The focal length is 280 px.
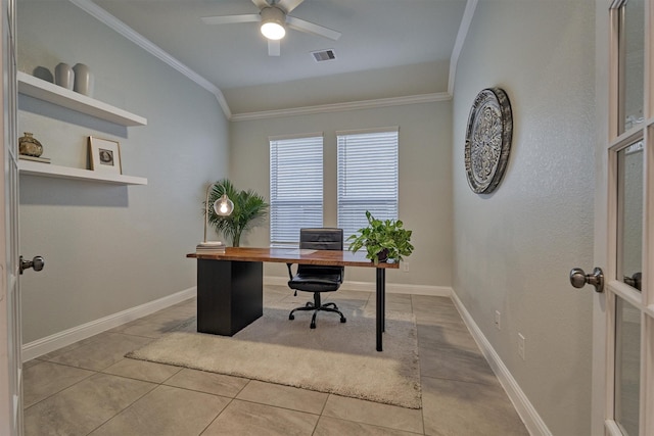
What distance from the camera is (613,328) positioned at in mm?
753

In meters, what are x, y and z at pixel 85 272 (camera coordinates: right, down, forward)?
(-2.19, 0.49, 2.58)

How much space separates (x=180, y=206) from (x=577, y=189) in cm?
385

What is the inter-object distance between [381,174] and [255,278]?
2.31 m

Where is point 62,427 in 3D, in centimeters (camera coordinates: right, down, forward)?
(-139, 110, 150)

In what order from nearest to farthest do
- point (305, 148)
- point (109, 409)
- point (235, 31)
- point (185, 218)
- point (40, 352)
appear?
point (109, 409)
point (40, 352)
point (235, 31)
point (185, 218)
point (305, 148)

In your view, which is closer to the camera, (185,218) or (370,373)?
(370,373)

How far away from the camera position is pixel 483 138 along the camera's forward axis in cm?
226

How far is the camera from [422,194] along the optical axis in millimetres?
4012

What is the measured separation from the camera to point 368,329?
2771 mm

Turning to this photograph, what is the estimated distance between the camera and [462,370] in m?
2.05

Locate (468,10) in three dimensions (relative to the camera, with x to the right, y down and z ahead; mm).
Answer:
(1297, -1901, 2611)

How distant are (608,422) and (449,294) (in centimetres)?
331

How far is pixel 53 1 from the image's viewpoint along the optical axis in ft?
7.61

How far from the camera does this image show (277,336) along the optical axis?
2605 mm

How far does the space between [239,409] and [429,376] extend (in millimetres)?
1261

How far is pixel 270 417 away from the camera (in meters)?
1.58

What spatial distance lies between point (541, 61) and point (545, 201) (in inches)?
27.6

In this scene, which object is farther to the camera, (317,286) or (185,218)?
(185,218)

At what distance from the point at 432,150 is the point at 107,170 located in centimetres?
380

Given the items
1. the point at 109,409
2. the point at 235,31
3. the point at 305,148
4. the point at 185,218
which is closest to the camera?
the point at 109,409

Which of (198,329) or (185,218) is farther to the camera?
(185,218)

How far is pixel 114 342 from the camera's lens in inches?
98.2
